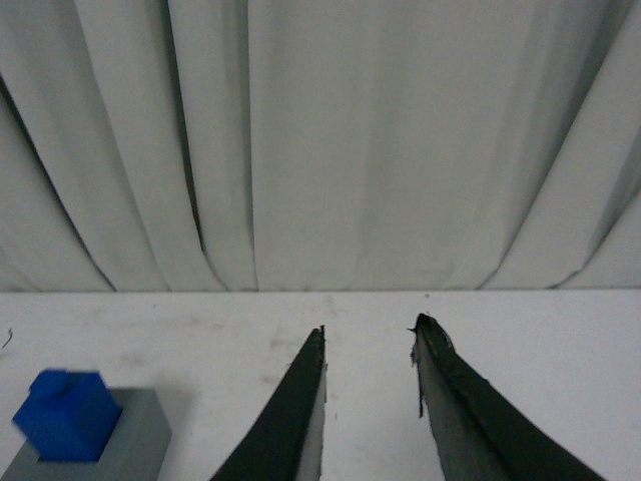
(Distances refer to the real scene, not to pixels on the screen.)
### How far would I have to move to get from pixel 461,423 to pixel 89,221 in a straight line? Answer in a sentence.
The distance of pixel 461,423 from pixel 89,221 is about 0.525 m.

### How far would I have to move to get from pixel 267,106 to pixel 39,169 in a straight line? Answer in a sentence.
The distance of pixel 267,106 from pixel 39,169 is about 0.279 m.

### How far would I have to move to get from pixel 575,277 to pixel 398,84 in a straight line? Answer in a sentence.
The distance of pixel 575,277 from pixel 398,84 is about 0.416 m.

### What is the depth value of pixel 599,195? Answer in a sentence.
Pixel 599,195 appears at a camera distance of 0.473 m.

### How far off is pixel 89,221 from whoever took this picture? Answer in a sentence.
Pixel 89,221 is at a depth of 0.492 m.

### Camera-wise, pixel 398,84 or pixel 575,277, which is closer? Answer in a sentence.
Of pixel 398,84 and pixel 575,277, the shallower in depth is pixel 398,84.

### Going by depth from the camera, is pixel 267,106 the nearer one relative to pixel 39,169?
yes

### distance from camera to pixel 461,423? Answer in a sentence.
The distance between the lens and pixel 461,423 is 0.076 m.

